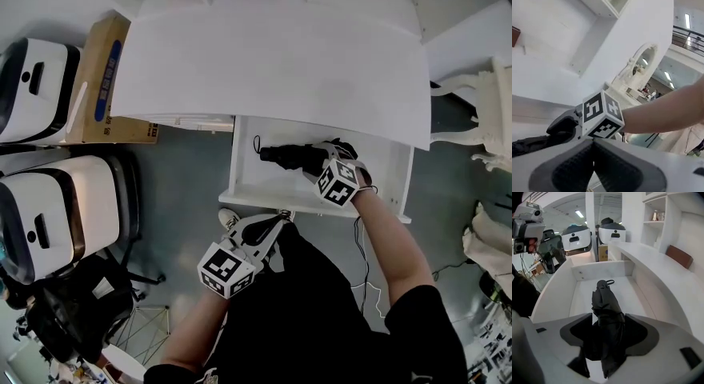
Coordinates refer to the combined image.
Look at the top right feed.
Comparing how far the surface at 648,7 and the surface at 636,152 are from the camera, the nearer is the surface at 636,152.
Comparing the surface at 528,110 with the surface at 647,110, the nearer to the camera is the surface at 647,110.
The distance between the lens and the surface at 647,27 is 52.3 inches.
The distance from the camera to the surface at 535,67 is 17.6 inches.
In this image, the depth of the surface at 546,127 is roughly 15.7 inches.
